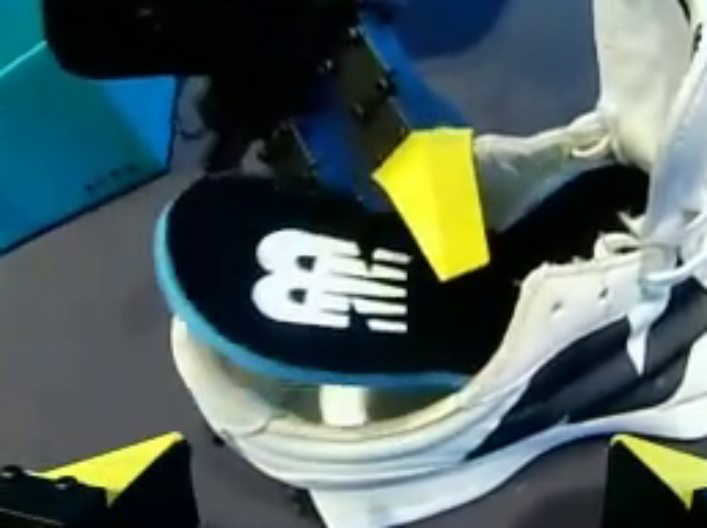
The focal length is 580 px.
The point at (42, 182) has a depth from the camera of 41 cm.
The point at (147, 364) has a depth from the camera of 33 cm.
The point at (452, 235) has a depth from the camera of 15 cm.
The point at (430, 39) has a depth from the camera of 40 cm.
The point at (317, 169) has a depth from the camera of 20 cm.
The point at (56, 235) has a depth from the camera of 44 cm.
